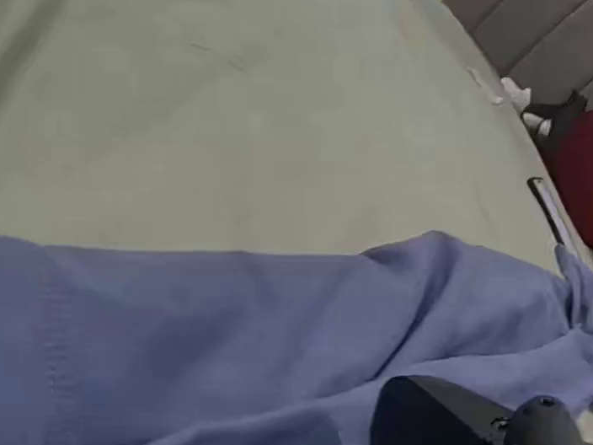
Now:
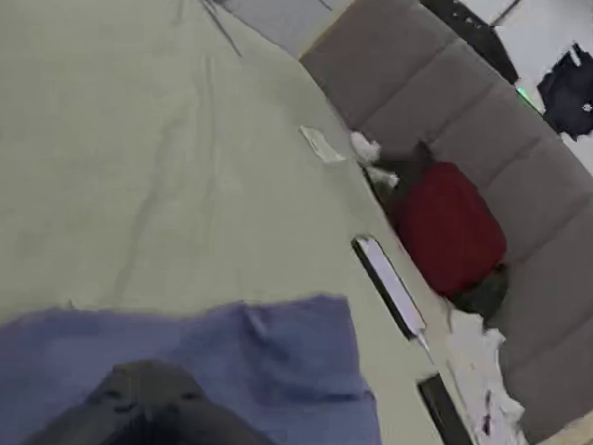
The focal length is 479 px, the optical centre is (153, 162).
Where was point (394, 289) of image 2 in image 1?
[564, 233]
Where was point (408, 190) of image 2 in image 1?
[559, 137]
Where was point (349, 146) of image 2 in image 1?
[502, 90]
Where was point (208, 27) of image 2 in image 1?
out of view
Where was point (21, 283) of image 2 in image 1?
[363, 194]
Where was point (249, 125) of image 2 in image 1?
[437, 61]
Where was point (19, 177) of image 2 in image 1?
[323, 89]
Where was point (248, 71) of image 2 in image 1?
[416, 8]
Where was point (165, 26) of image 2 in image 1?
out of view
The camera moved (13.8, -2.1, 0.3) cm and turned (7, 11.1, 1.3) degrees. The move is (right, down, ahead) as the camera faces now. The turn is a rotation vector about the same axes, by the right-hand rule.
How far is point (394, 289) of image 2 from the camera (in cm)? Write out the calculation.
Same point in image 1: (564, 233)
Lens distortion: too large to triangulate
Estimated depth ≈ 59.3 cm
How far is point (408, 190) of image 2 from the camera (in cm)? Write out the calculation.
Same point in image 1: (559, 137)
Lens distortion: too large to triangulate
Estimated depth ≈ 79.9 cm
